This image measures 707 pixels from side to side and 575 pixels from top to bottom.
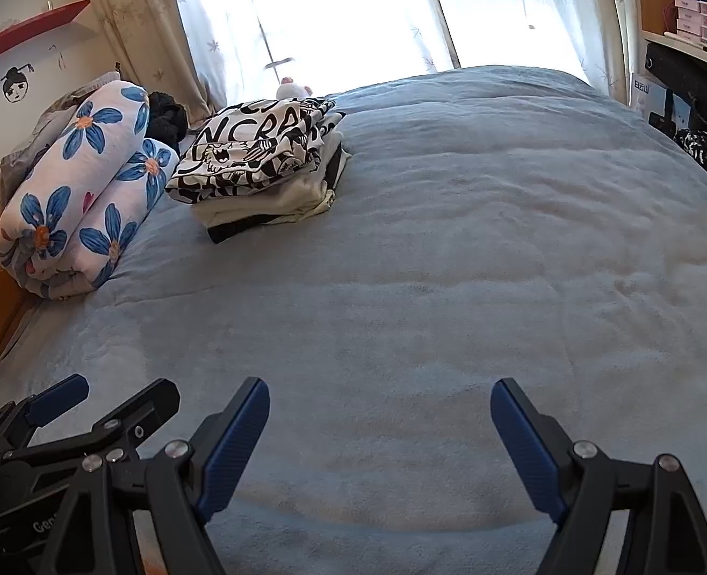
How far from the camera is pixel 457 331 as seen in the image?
32.8 centimetres

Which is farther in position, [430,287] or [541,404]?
[430,287]

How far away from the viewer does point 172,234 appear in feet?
2.363

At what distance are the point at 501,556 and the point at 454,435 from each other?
4.52 inches

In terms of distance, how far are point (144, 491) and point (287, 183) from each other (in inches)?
20.30

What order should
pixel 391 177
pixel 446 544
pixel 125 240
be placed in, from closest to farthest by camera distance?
1. pixel 446 544
2. pixel 391 177
3. pixel 125 240

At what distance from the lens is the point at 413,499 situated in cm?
22.1

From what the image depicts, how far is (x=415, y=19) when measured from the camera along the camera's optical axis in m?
0.993

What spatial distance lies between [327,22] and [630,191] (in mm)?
1334

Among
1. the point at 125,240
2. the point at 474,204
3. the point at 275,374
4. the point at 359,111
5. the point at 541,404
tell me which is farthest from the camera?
the point at 359,111

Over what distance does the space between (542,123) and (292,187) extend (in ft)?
1.968

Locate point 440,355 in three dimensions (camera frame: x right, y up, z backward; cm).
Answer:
(8.5, -6.7, -31.4)

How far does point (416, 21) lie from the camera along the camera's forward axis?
1.000 m

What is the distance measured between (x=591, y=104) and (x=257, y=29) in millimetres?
1400

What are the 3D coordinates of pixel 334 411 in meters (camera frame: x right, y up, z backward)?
(-0.019, -0.119, -0.303)

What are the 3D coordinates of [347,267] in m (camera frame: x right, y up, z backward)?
(-0.008, 0.027, -0.445)

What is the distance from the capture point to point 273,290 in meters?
0.453

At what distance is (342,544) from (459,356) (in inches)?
8.11

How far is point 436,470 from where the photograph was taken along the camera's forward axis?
23.4 centimetres

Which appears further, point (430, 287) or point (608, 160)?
point (608, 160)

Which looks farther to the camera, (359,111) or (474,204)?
(359,111)

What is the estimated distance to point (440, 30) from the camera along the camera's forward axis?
1.002 meters

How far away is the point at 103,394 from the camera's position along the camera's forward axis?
0.412 metres
